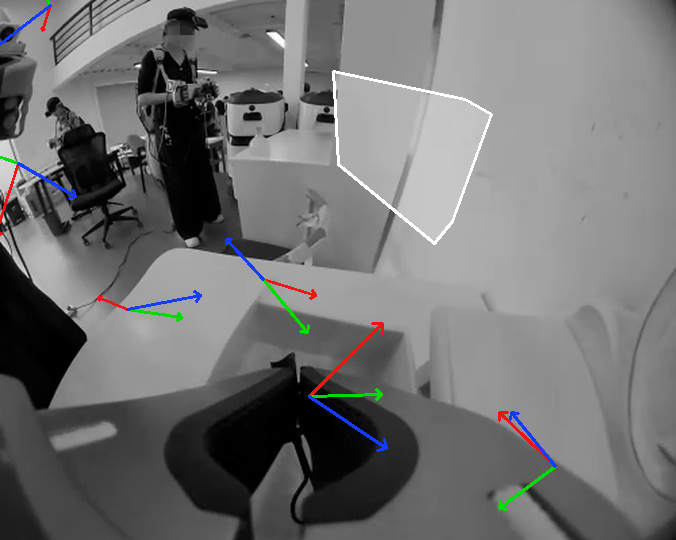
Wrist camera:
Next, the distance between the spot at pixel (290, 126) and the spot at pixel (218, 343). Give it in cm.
252.9 cm
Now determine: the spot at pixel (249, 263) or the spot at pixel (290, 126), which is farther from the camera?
the spot at pixel (290, 126)
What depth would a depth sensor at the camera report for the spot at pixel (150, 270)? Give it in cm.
20.7 cm
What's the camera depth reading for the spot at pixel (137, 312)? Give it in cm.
16.2 cm
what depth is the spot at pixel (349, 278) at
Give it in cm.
25.9 cm
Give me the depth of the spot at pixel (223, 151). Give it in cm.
229.6 cm
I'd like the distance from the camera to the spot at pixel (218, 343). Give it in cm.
16.7 cm
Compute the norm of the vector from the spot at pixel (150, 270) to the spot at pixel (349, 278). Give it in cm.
27.3 cm
